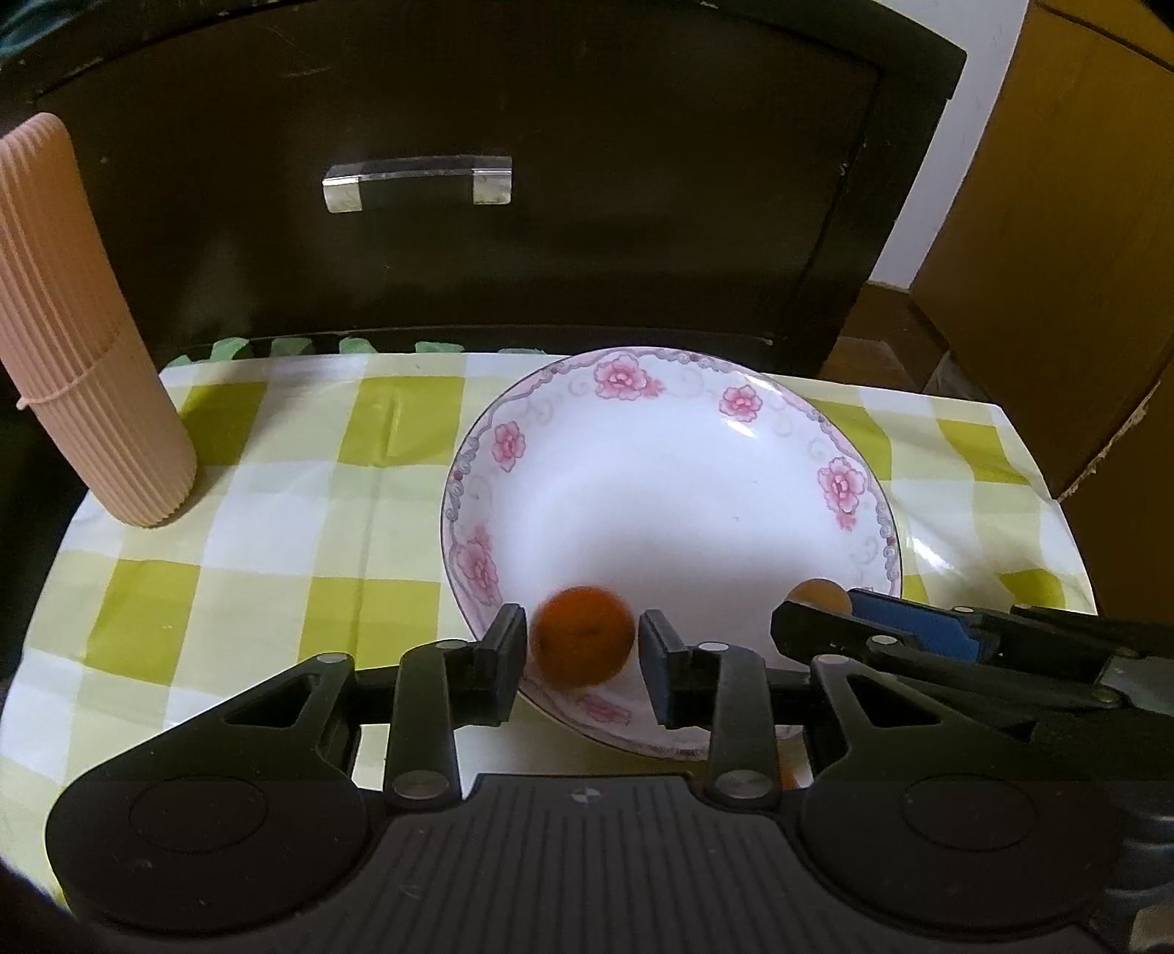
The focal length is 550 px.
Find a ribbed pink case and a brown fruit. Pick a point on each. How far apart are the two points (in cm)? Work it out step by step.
Ribbed pink case: pixel (119, 465), depth ≈ 16.8 cm
Brown fruit: pixel (585, 630), depth ≈ 14.3 cm
Gap in the image plane ≈ 20.0 cm
Depth gap = 16.8 - 14.3 = 2.5 cm
Total distance = √(gap in the image plane² + depth gap²) = √(20.0² + 2.5²) = 20.2 cm
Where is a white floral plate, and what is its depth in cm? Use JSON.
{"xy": [674, 481], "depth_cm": 24.4}
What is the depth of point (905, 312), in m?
0.80
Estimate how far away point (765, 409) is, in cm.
25.2
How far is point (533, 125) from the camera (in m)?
0.22
